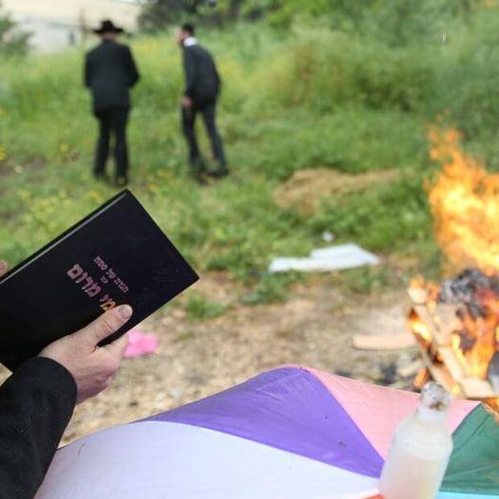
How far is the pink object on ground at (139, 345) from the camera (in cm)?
533.6
